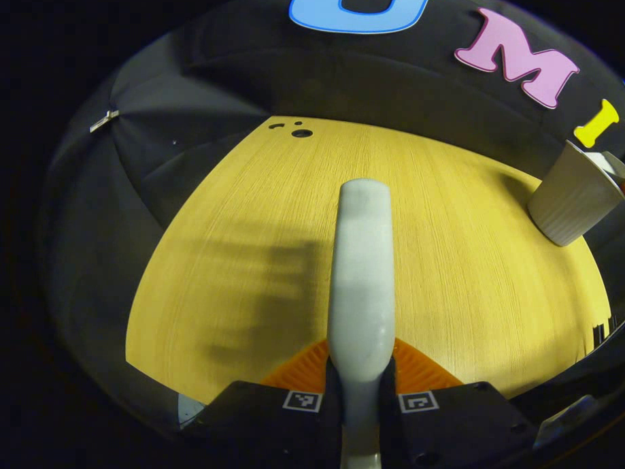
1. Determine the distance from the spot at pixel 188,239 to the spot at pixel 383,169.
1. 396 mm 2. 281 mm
1.
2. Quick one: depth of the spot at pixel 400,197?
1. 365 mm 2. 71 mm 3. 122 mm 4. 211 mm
1.
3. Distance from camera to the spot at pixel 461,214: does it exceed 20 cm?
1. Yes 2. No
1.
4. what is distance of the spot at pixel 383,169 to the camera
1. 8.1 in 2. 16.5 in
2.
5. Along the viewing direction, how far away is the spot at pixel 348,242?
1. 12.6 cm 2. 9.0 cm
1.
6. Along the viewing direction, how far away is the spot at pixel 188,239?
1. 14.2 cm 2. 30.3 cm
2.
